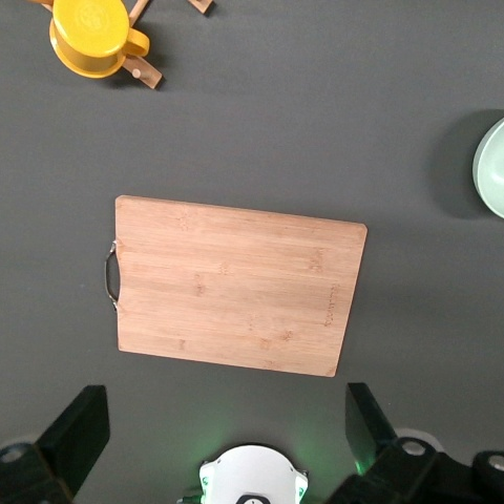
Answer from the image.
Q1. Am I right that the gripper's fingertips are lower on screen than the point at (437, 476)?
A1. no

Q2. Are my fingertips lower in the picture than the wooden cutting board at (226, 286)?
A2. yes

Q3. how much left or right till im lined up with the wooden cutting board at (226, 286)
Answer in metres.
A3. left by 0.029

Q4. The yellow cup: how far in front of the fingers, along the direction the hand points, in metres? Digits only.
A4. 0.237

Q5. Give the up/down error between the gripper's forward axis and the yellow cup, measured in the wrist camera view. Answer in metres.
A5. up by 0.246

